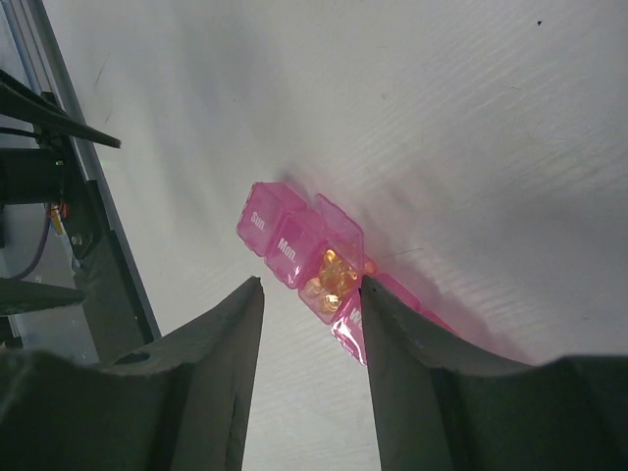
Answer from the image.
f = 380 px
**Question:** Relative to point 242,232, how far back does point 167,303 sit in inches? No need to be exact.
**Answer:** 5

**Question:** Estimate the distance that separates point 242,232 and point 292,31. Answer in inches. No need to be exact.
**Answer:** 5

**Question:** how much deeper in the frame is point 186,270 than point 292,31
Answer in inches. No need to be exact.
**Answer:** 4

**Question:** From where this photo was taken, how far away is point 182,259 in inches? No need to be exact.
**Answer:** 13

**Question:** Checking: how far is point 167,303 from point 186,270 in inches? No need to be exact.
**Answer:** 2

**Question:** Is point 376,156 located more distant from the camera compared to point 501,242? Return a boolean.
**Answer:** True

